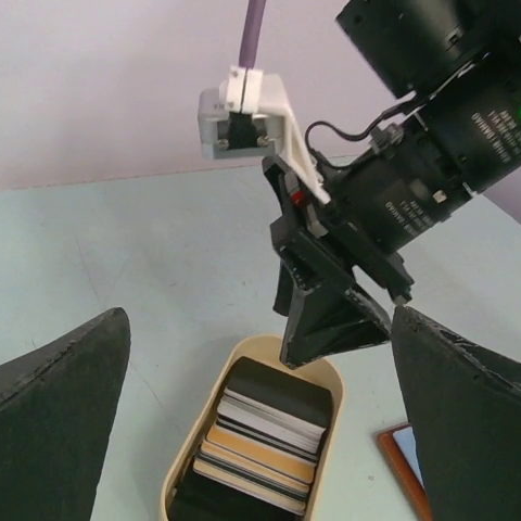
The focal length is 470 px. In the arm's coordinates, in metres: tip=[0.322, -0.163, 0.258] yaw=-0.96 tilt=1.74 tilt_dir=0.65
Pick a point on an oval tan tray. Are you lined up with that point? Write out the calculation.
Oval tan tray: pixel (261, 347)
Going straight down, the gripper lands: below the picture
Error right in the picture ≈ 0.046 m
Error up in the picture ≈ 0.170 m
Picture right, in the arm's axes = (cos(yaw), sin(yaw)) = (cos(-0.96), sin(-0.96)) = (0.574, -0.819)
Picture up, in the arm's axes = (-sin(yaw), cos(yaw)) = (0.819, 0.574)
Move = error right * picture right + error up * picture up = 0.046 * (0.574, -0.819) + 0.170 * (0.819, 0.574) = (0.166, 0.060) m
Goal = tip + move = (0.322, -0.163) + (0.166, 0.060) = (0.488, -0.103) m
Distance to move = sqrt(0.166^2 + 0.060^2) = 0.177 m
Lined up (within 0.02 m)? 0.177 >= 0.02, so no
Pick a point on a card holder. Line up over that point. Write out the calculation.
Card holder: pixel (187, 485)
Going straight down, the gripper lands: below the picture
Error right in the picture ≈ -0.004 m
Error up in the picture ≈ 0.047 m
Picture right, in the arm's axes = (cos(yaw), sin(yaw)) = (cos(-0.96), sin(-0.96)) = (0.574, -0.819)
Picture up, in the arm's axes = (-sin(yaw), cos(yaw)) = (0.819, 0.574)
Move = error right * picture right + error up * picture up = -0.004 * (0.574, -0.819) + 0.047 * (0.819, 0.574) = (0.036, 0.030) m
Goal = tip + move = (0.322, -0.163) + (0.036, 0.030) = (0.358, -0.133) m
Distance to move = sqrt(0.036^2 + 0.030^2) = 0.047 m
Lined up to begin with (within 0.02 m)? 0.047 >= 0.02, so no
